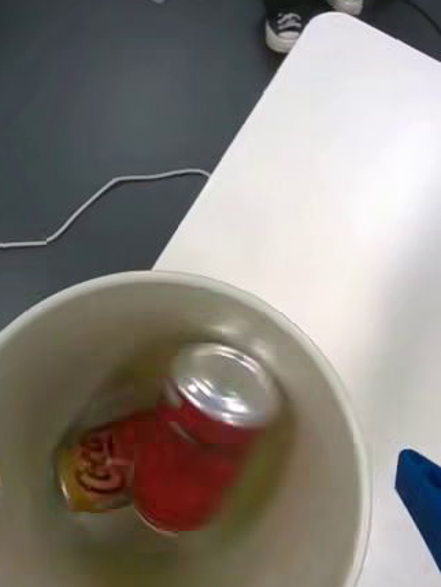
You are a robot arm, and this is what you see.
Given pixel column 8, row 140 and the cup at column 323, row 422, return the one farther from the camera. Pixel column 8, row 140.
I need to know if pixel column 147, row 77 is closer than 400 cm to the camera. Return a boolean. True
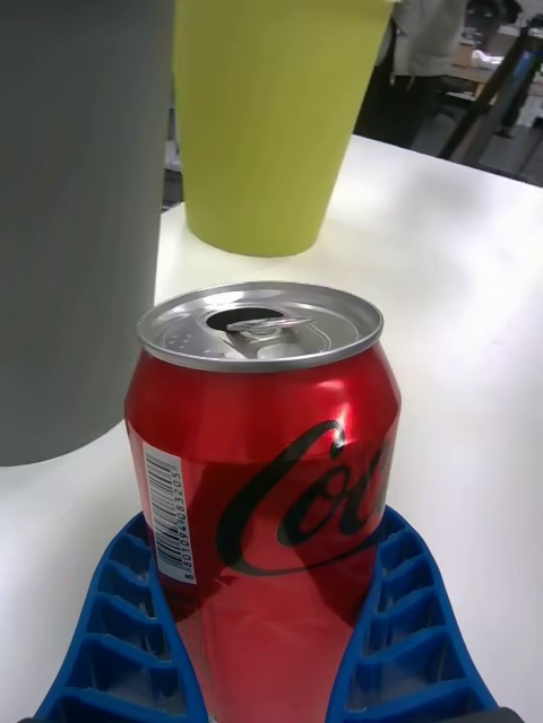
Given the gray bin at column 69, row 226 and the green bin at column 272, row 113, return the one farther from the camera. The green bin.
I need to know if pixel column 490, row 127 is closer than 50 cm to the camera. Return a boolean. False
